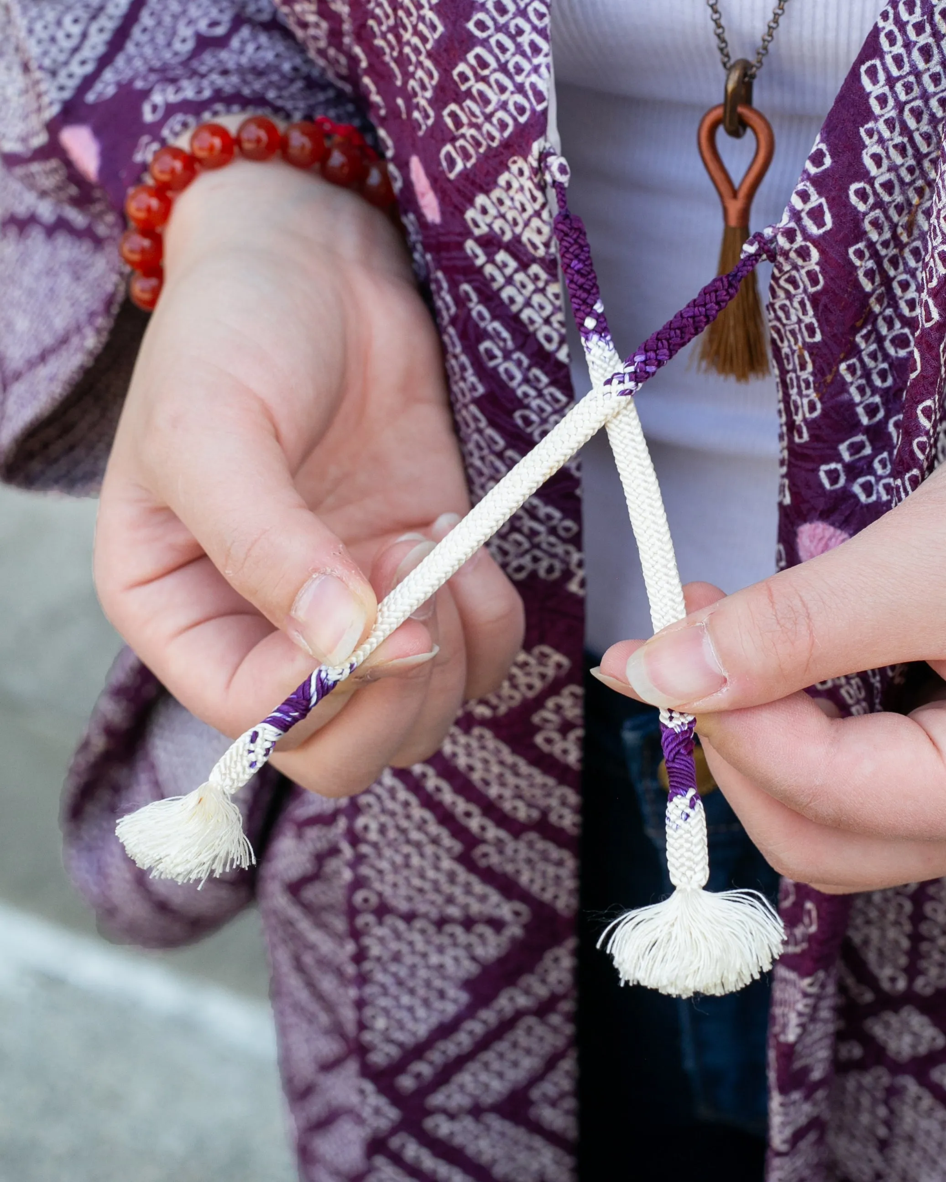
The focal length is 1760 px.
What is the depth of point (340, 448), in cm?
40.7
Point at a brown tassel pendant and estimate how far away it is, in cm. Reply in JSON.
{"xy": [745, 310], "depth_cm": 37.0}
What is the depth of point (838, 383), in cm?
33.9
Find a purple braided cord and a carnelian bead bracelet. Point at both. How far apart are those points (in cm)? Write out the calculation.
Purple braided cord: pixel (629, 375), depth: about 34.2 cm
Carnelian bead bracelet: pixel (225, 148), depth: about 42.2 cm
Gap across the image: about 11.0 cm
Depth gap = 42.2 - 34.2 = 8.0 cm
Distance = sqrt(gap across the image^2 + depth gap^2) = sqrt(11.0^2 + 8.0^2) = 13.6 cm
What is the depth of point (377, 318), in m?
0.410
